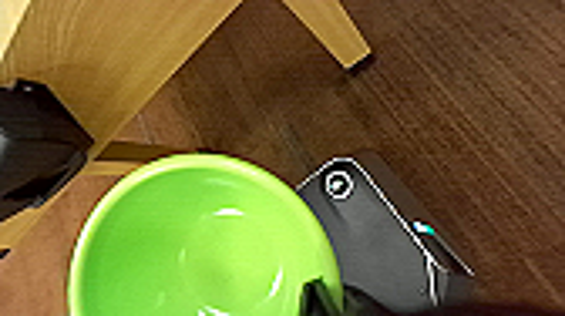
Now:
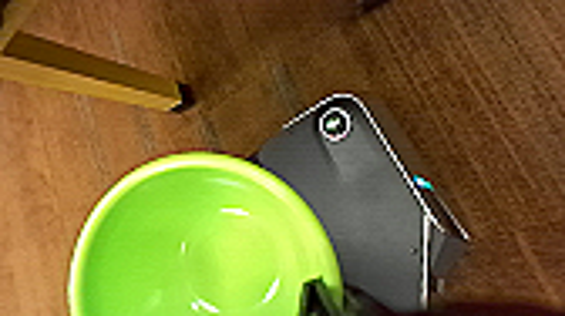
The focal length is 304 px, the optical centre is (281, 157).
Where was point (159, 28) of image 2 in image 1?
[176, 103]
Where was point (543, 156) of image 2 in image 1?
[534, 186]
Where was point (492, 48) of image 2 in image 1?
[468, 95]
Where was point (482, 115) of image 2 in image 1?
[472, 154]
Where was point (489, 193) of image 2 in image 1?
[492, 224]
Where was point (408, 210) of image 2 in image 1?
[412, 255]
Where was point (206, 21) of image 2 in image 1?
[217, 94]
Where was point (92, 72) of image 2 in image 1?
[127, 156]
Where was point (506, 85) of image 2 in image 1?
[487, 126]
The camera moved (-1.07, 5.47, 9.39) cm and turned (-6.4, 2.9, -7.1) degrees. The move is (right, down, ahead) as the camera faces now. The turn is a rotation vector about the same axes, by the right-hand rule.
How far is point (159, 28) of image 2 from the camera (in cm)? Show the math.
Same point in image 1: (176, 103)
Lens distortion: small
Without the rotation = (176, 103) rotated by (6.4, -2.9, 7.1) degrees = (165, 51)
Disparity in y = 51 - 28 = 23 px
Pixels from centre = 51 - 157 = -106 px
Depth = (focal length * move down - pixels from centre * move ahead) / disparity = (304 * 5.47 - (-106) * 9.39) / 23 = (1662.88 - (-995.34)) / 23 = 2658.22 / 23 = 115.6 cm
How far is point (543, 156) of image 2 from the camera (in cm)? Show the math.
Same point in image 1: (534, 186)
Lens distortion: small
Without the rotation = (534, 186) rotated by (6.4, -2.9, 7.1) degrees = (504, 180)
Disparity in x = 504 - 543 = -39 px
Pixels from centre = 504 - 281 = 223 px
Depth = (focal length * move right - pixels from centre * move ahead) / disparity = (304 * (-1.07) - 223 * 9.39) / (-39) = (-325.28 - 2093.97) / (-39) = -2419.25 / (-39) = 62.0 cm
